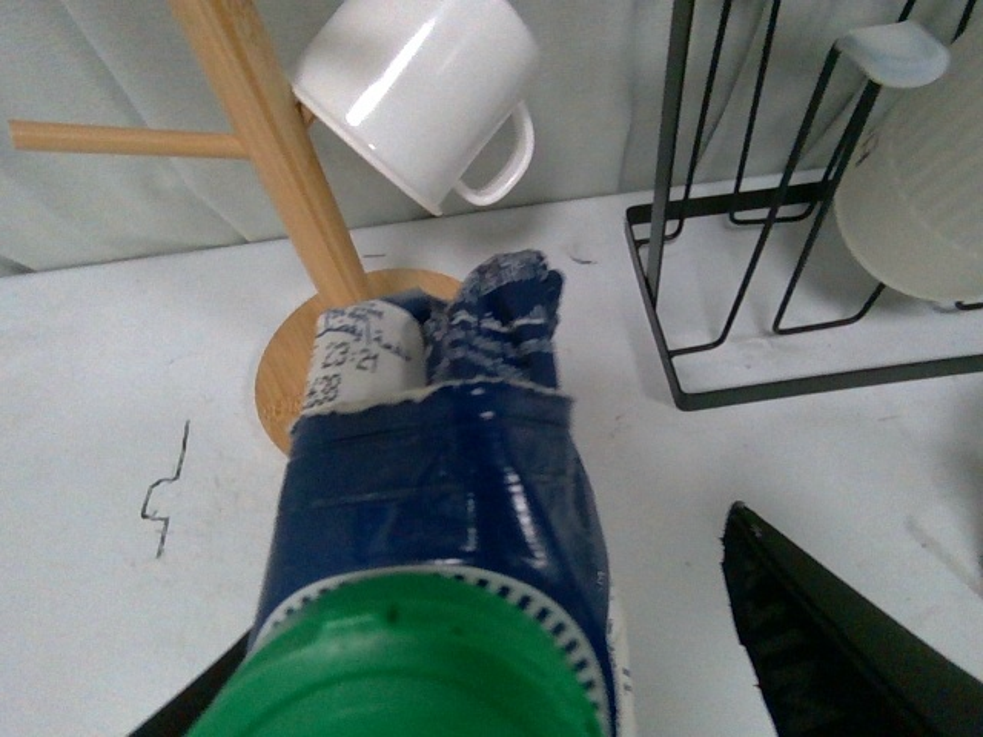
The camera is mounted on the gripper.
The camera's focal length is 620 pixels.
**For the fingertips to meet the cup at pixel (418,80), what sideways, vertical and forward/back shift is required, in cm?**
3.1 to the left, 5.4 up, 13.5 forward

